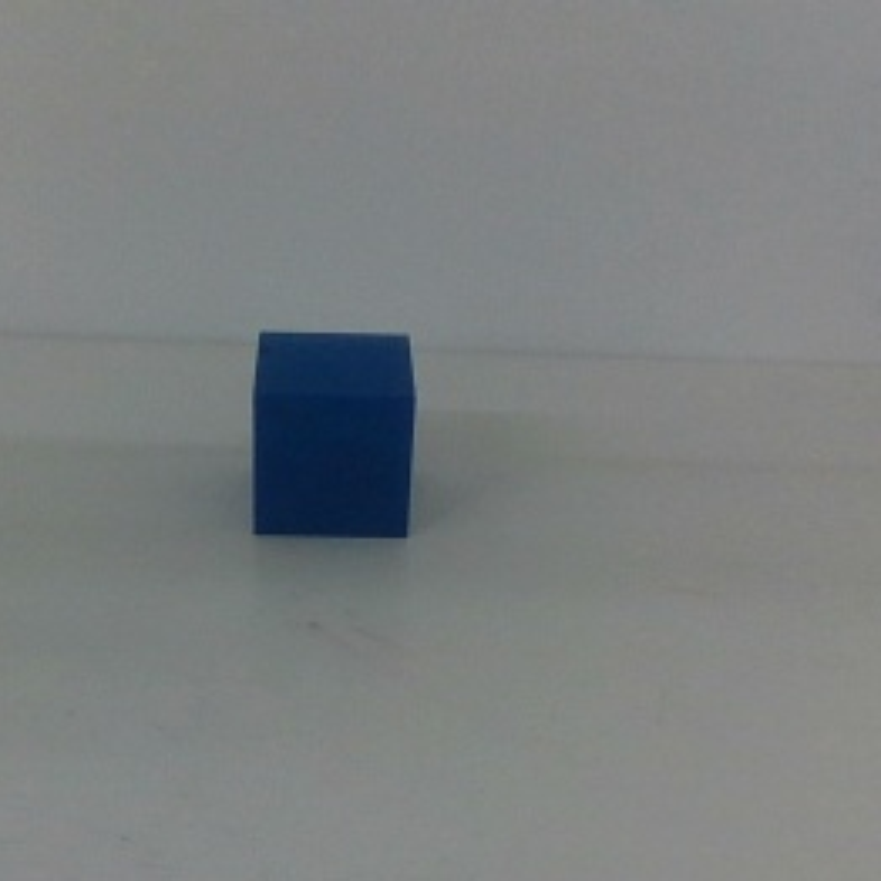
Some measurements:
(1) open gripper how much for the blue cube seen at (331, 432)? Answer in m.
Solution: 0.049 metres
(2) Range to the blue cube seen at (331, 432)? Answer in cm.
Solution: 47.3 centimetres
